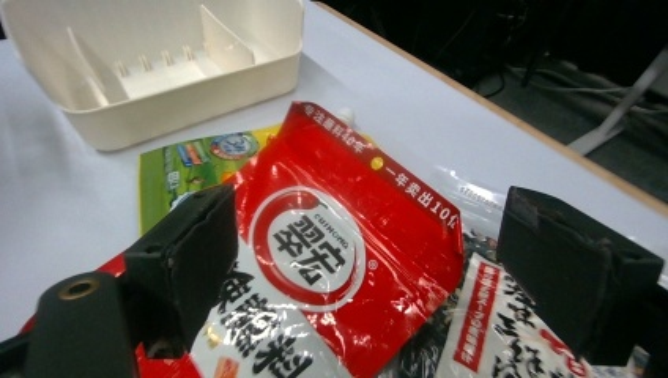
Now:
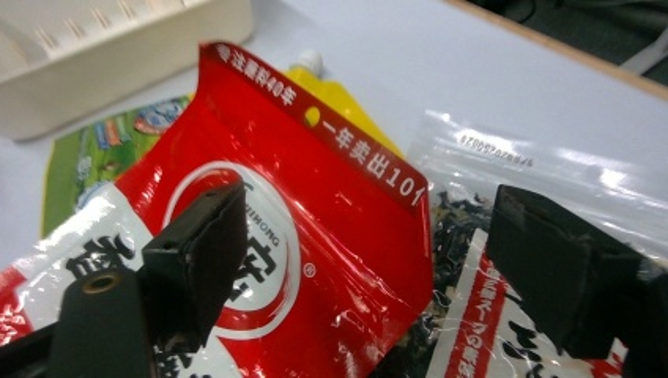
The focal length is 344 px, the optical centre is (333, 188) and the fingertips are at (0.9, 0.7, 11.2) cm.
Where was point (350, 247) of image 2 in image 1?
[404, 251]
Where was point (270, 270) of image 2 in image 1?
[339, 264]
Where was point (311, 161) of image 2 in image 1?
[375, 192]
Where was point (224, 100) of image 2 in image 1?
[305, 142]
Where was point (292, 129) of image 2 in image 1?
[360, 170]
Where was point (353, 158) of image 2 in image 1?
[407, 193]
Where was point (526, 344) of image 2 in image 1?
[509, 326]
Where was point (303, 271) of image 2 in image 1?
[367, 265]
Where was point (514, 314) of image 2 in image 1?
[500, 308]
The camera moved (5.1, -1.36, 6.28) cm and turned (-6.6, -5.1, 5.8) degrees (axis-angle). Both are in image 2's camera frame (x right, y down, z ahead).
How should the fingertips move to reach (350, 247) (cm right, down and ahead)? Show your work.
Match in image 1: (404, 251)
Lens distortion: small
With the camera's turn undone = (404, 251) rotated by (6.6, 5.1, -5.8) degrees = (440, 203)
Shift in x = 440 - 350 = 90 px
Pixels from centre = 440 - 333 = 107 px
Depth = (focal length · move right - pixels from centre · move ahead) / shift = (344 · 5.1 - 107 · 6.28) / 90 = (1754.4 - 671.96) / 90 = 1082.44 / 90 = 12.0 cm
Right of the camera = (x - centre x) · depth / focal length = (350 - 333) · 12.0 / 344 = 0.6 cm
Down from the camera = (y - centre y) · depth / focal length = (247 - 188) · 12.0 / 344 = 2.1 cm
From the fingertips = (right, down, depth) - fingertips = (0.6, 2.1, 12.0) - (0.9, 0.7, 11.2) = (-0.3, 1.4, 0.8) cm
Between the fingers? maybe
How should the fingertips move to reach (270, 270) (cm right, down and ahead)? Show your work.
Match in image 1: (339, 264)
Lens distortion: small
With the camera's turn undone = (339, 264) rotated by (6.6, 5.1, -5.8) degrees = (375, 221)
Shift in x = 375 - 270 = 105 px
Pixels from centre = 375 - 333 = 42 px
Depth = (focal length · move right - pixels from centre · move ahead) / shift = (344 · 5.1 - 42 · 6.28) / 105 = (1754.4 - 263.76) / 105 = 1490.64 / 105 = 14.2 cm
Right of the camera = (x - centre x) · depth / focal length = (270 - 333) · 14.2 / 344 = -2.6 cm
Down from the camera = (y - centre y) · depth / focal length = (270 - 188) · 14.2 / 344 = 3.4 cm
From the fingertips = (right, down, depth) - fingertips = (-2.6, 3.4, 14.2) - (0.9, 0.7, 11.2) = (-3.5, 2.7, 3.0) cm
Between the fingers? no
